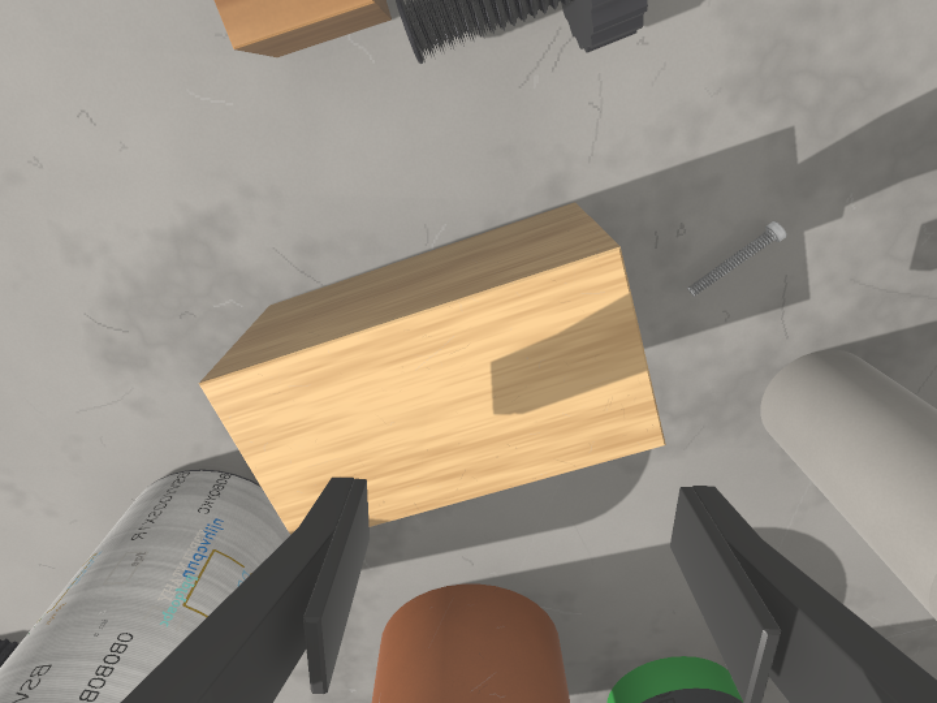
Question: Where does the cylinder at pixel 864,456 sit laterally compared with the fingertips?
A. 3.7 in to the left B. 3.7 in to the right
Answer: B

Question: Sideways move to line up with the block at pixel 445,372, please.
Answer: 0.6 in to the left.

Question: how much up/down does the arm need to go, in the gripper frame, to face the block at pixel 445,372 straight on
Answer: 0.7 in up.

Question: Left or right: where is the can at pixel 145,589 relative to the jaws?
A. right B. left
Answer: B

